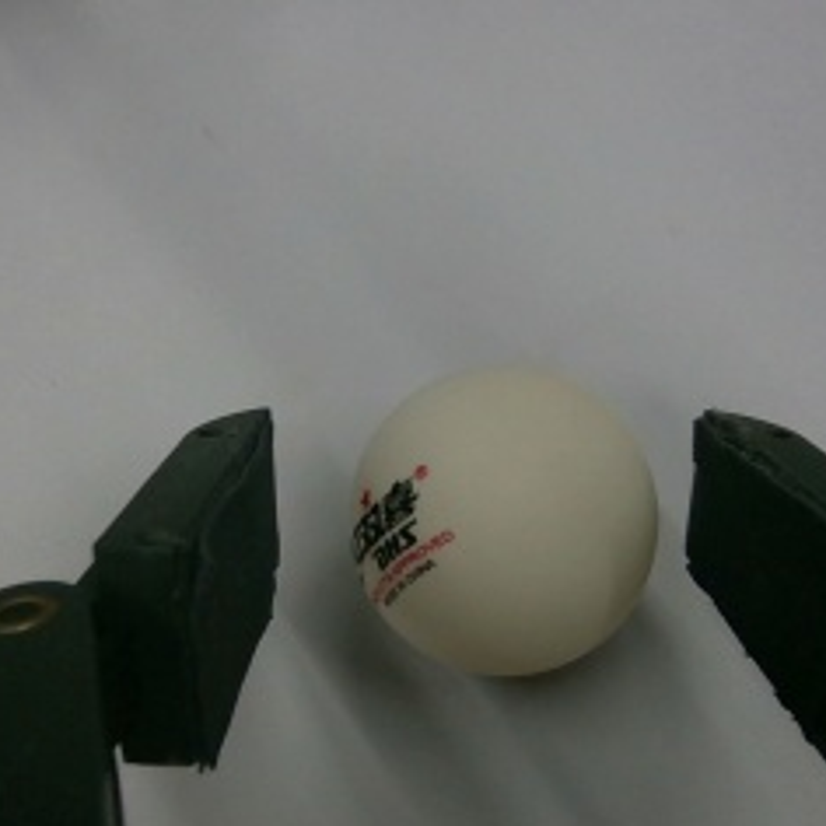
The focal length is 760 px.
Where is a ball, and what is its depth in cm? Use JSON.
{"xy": [505, 519], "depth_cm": 8.1}
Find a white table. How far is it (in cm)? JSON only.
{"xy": [820, 194], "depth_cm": 14.9}
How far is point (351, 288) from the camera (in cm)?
13.3
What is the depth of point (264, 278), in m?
0.133
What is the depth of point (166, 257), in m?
0.134
